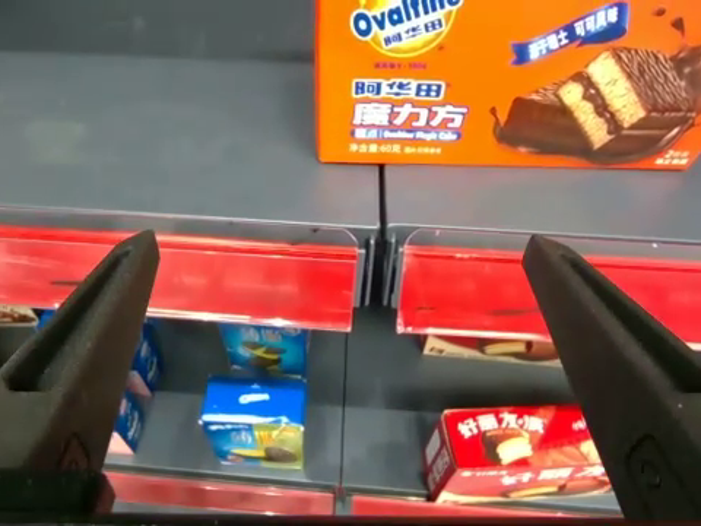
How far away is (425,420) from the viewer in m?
0.607

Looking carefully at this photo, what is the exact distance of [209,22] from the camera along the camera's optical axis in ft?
1.094

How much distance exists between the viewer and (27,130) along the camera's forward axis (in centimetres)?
24.6

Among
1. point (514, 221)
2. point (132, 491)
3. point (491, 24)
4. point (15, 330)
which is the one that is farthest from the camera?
point (15, 330)

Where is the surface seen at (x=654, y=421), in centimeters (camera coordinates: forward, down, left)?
(8.1, 2.6, -4.9)

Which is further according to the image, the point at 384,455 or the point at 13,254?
the point at 384,455

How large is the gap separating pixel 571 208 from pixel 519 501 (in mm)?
429

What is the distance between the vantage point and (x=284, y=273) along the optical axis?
0.214 m

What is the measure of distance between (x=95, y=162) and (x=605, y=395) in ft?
0.777

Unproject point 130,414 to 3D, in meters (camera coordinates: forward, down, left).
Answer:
(0.532, 0.175, 0.254)

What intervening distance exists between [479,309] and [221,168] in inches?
5.55

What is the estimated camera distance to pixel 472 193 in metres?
0.231

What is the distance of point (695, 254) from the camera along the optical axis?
20.9cm

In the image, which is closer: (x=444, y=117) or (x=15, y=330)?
(x=444, y=117)

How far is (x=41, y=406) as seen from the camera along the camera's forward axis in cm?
6.9

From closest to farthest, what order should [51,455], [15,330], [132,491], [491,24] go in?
[51,455] → [491,24] → [132,491] → [15,330]

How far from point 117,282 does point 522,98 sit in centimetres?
18.7

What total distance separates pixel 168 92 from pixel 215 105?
3.3cm

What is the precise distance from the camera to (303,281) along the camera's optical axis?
0.708ft

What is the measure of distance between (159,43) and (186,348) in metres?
0.425

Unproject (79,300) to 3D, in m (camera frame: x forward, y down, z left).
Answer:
(0.089, 0.007, 0.053)

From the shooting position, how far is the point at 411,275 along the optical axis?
214mm

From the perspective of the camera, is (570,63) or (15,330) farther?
(15,330)
